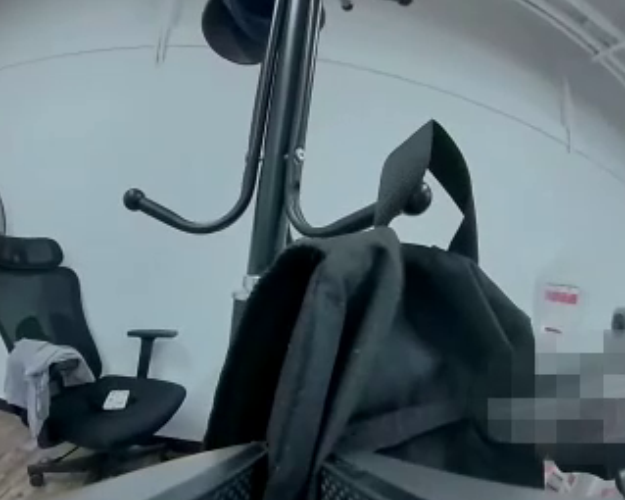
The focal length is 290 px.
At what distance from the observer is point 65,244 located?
3.756ft

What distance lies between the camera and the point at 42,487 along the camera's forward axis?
26.10 inches

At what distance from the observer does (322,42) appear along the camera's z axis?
1422 mm

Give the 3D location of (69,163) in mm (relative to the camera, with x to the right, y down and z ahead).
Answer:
(-1156, -473, 1175)

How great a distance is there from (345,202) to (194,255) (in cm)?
72.8

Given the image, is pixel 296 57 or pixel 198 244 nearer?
pixel 296 57

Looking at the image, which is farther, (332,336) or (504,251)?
(504,251)

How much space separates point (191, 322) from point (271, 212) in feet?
3.831

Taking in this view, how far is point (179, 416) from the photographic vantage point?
1190mm

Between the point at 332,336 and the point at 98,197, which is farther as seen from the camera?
the point at 98,197

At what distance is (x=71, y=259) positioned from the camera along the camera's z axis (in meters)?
1.145

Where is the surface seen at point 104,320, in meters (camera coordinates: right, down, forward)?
(-0.970, 0.302, 1.157)

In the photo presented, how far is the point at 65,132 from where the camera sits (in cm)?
118.0

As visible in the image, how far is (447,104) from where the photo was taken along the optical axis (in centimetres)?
151.9

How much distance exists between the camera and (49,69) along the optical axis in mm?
1179

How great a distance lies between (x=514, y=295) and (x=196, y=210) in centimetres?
172.9

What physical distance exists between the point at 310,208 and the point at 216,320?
66.5 cm

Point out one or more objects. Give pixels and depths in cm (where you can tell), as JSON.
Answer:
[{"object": "coat rack", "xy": [279, 65], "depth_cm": 26.6}, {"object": "bag", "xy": [422, 348]}]
